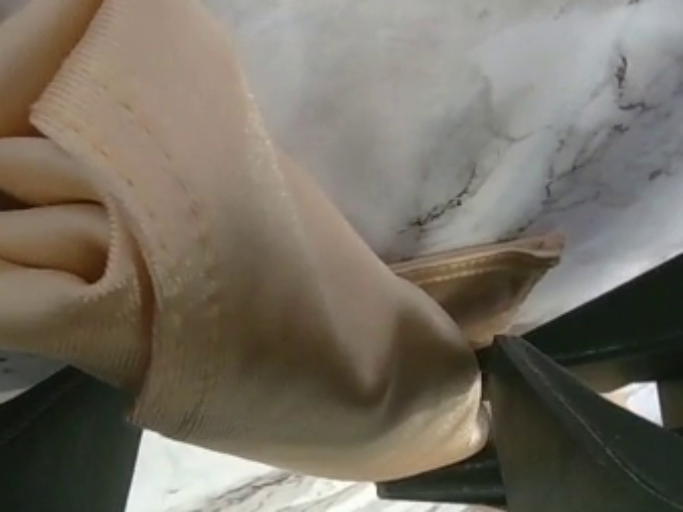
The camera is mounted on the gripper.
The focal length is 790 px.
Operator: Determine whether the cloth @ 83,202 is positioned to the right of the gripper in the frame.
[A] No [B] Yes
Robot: A
